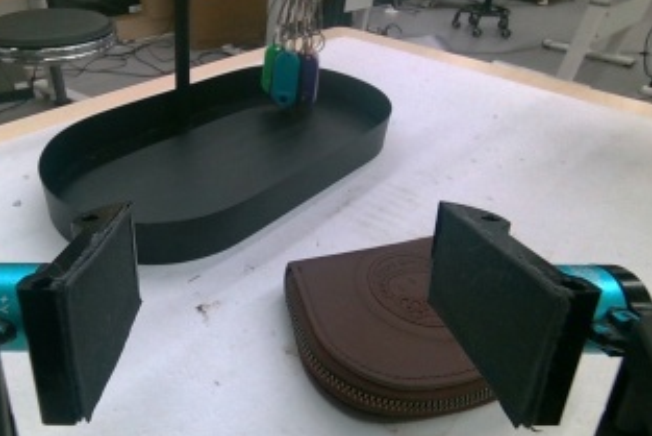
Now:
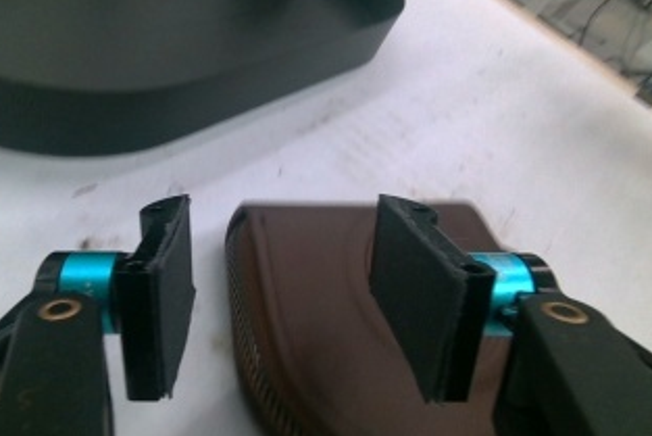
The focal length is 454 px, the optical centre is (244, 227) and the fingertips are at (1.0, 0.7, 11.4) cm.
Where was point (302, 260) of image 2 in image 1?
[328, 288]
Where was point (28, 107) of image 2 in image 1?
[155, 236]
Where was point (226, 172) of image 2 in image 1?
[280, 251]
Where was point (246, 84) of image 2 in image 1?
[282, 193]
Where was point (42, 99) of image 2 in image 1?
[162, 229]
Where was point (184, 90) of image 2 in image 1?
[242, 207]
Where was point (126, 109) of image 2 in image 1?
[209, 226]
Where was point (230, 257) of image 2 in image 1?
[287, 299]
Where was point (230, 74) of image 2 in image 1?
[269, 190]
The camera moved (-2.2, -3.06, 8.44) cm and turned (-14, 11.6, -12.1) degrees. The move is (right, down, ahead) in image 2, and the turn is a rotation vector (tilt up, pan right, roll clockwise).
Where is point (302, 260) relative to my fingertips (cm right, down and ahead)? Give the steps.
In image 1: (328, 288)
Lens distortion: small
With the camera's turn undone = (328, 288) rotated by (14, -11.6, 12.1) degrees = (232, 183)
Parallax in y = 183 - 260 = -77 px
Pixels from centre = 183 - 227 = -44 px
Depth = (focal length × move down - pixels from centre × move ahead) / parallax = (454 × (-3.06) - (-44) × 8.44) / (-77) = (-1389.24 - (-371.36)) / (-77) = -1017.88 / (-77) = 13.2 cm
Right of the camera = (x - centre x) × depth / focal length = (302 - 244) × 13.2 / 454 = 1.7 cm
Down from the camera = (y - centre y) × depth / focal length = (260 - 227) × 13.2 / 454 = 1.0 cm
From the fingertips = (right, down, depth) - fingertips = (1.7, 1.0, 13.2) - (1.0, 0.7, 11.4) = (0.7, 0.3, 1.8) cm
If I closed now, would that point be between the fingertips? no
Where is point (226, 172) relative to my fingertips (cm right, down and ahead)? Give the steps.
In image 1: (280, 251)
Lens distortion: small
With the camera's turn undone = (280, 251) rotated by (14, -11.6, 12.1) degrees = (194, 137)
Parallax in y = 137 - 172 = -35 px
Pixels from centre = 137 - 227 = -90 px
Depth = (focal length × move down - pixels from centre × move ahead) / parallax = (454 × (-3.06) - (-90) × 8.44) / (-35) = (-1389.24 - (-759.6)) / (-35) = -629.64 / (-35) = 18.0 cm
Right of the camera = (x - centre x) × depth / focal length = (226 - 244) × 18.0 / 454 = -0.7 cm
Down from the camera = (y - centre y) × depth / focal length = (172 - 227) × 18.0 / 454 = -2.2 cm
From the fingertips = (right, down, depth) - fingertips = (-0.7, -2.2, 18.0) - (1.0, 0.7, 11.4) = (-1.7, -2.9, 6.6) cm
If I closed now, would that point be between the fingertips? no
